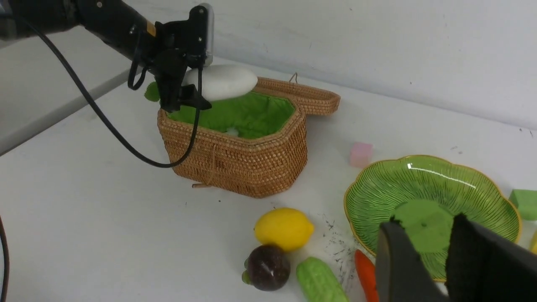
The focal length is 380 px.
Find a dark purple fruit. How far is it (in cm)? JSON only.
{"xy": [267, 264], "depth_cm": 51.3}
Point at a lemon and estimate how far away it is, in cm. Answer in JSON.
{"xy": [284, 229], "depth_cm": 56.0}
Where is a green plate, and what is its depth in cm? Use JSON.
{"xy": [420, 189], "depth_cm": 66.2}
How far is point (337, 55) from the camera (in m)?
0.914
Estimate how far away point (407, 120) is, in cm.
83.0
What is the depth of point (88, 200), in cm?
72.9
